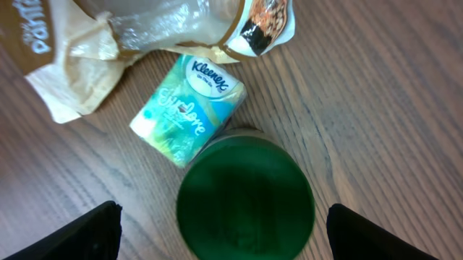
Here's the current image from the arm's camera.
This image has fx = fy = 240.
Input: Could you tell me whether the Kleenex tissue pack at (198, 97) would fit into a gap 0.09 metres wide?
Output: Yes.
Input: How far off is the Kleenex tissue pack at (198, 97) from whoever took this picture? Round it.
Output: 16 centimetres.
